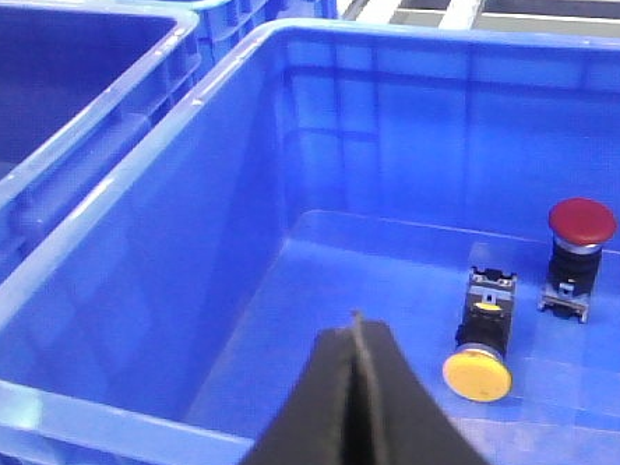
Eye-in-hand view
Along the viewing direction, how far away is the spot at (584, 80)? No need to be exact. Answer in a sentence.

From the viewpoint of this photo, the spot at (584, 80) is 409 mm away.

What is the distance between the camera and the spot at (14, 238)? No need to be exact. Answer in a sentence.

The estimated depth of the spot at (14, 238) from the camera is 343 mm.

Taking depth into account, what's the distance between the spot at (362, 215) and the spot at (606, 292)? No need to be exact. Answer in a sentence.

The vector from the spot at (362, 215) to the spot at (606, 292) has a length of 184 mm.

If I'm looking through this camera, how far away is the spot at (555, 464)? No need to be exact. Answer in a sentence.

The depth at the spot at (555, 464) is 381 mm.

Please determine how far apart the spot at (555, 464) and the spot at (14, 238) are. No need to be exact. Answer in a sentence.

The distance separating the spot at (555, 464) and the spot at (14, 238) is roughly 305 mm.

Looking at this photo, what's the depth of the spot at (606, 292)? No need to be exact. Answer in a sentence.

From the lens, the spot at (606, 292) is about 458 mm away.

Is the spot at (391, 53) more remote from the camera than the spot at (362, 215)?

nope

